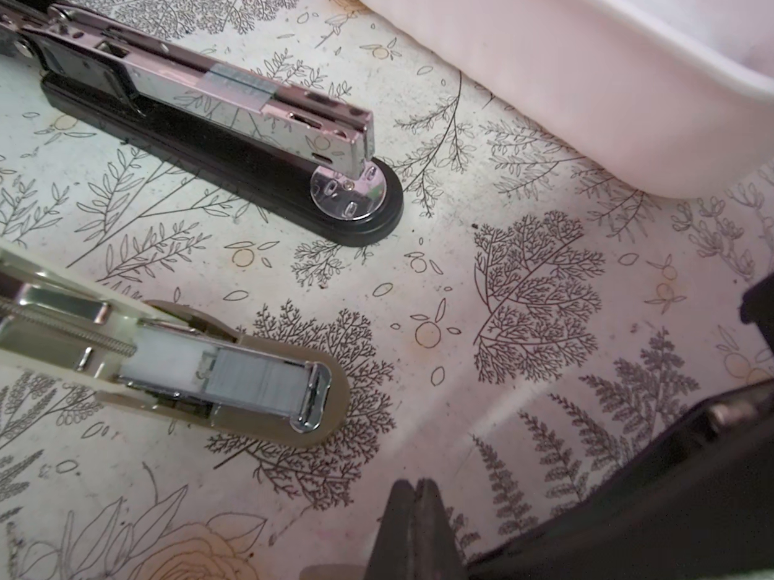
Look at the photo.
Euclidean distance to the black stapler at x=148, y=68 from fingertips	6.2in.
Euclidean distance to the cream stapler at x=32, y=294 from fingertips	3.9in.
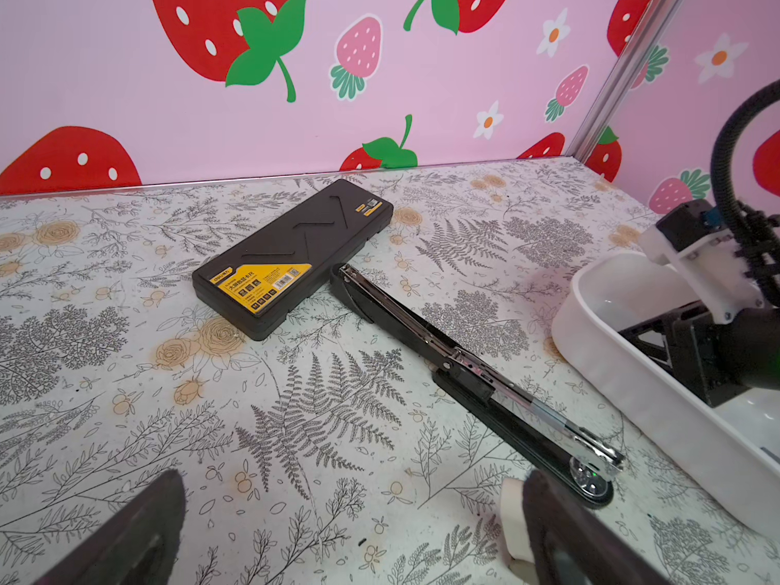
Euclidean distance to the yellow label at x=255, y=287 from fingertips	9.9in.
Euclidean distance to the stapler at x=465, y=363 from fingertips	9.0in.
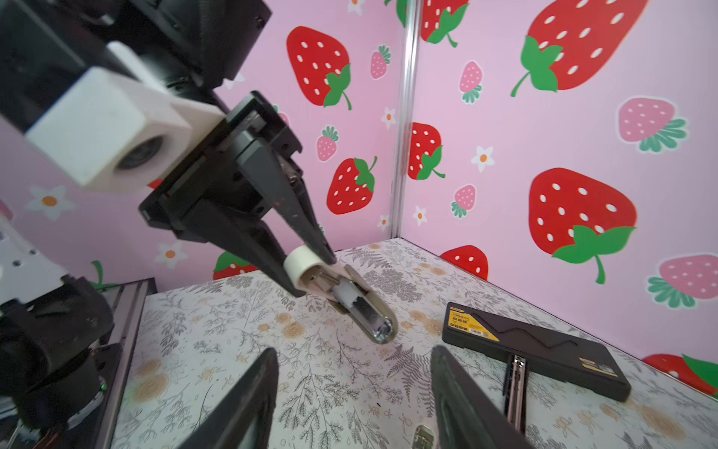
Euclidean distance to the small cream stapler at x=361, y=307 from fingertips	3.8in.
